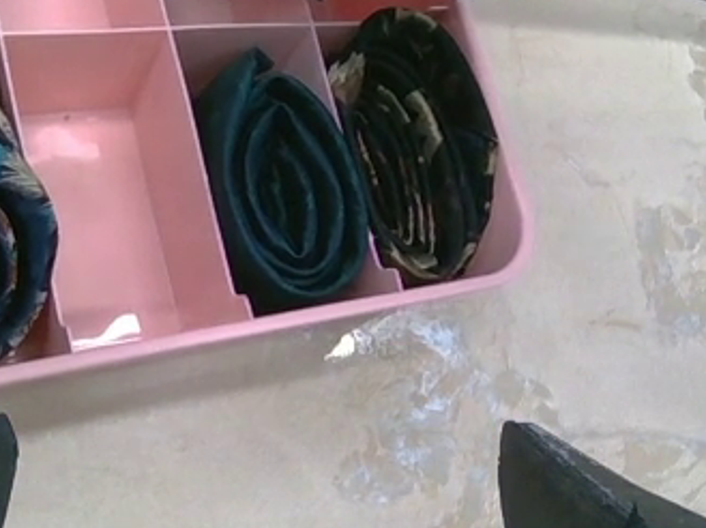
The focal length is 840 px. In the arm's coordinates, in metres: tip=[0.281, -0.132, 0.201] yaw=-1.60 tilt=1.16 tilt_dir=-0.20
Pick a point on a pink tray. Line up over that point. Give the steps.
Pink tray: at (110, 9)
Going straight down, the gripper lands at: (90, 496)
Error right in the picture ≈ -0.008 m (as if seen from straight overhead; perspective puts the point's pixel right of the landing spot)
Error up in the picture ≈ 0.201 m
Picture right, in the arm's axes = (cos(yaw), sin(yaw)) = (cos(-1.60), sin(-1.60)) = (-0.029, -1.000)
Picture up, in the arm's axes = (-sin(yaw), cos(yaw)) = (1.000, -0.029)
Move = error right × picture right + error up × picture up = -0.008 × (-0.029, -1.000) + 0.201 × (1.000, -0.029) = (0.201, 0.002) m
Target = tip + move = (0.281, -0.132) + (0.201, 0.002) = (0.482, -0.130) m
Distance to move = √(0.201² + 0.002²) = 0.201 m
Lined up to begin with (within 0.02 m)? 0.201 ≥ 0.02, so no
